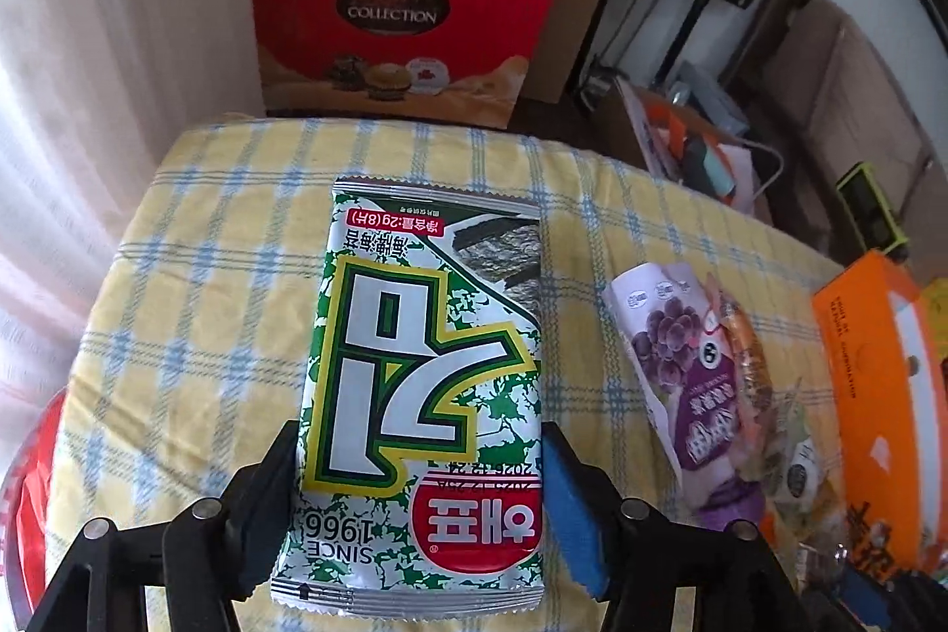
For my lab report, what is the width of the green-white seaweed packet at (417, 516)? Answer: 6.6 cm
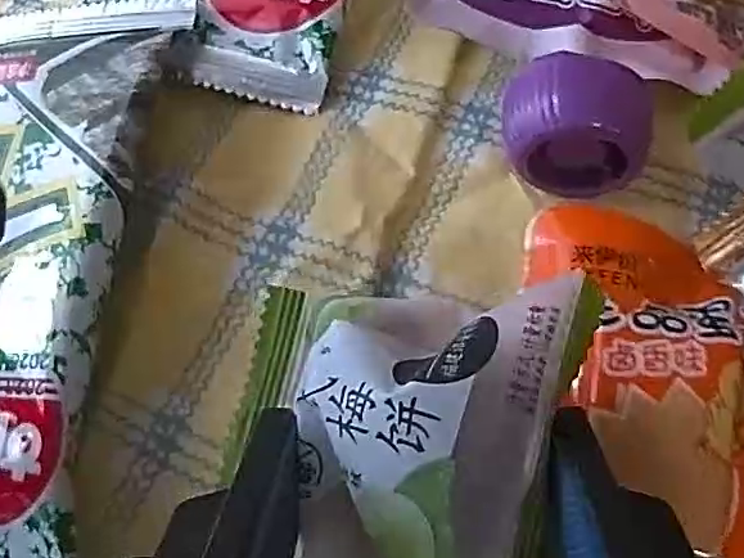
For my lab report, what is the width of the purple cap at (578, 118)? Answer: 3.0 cm
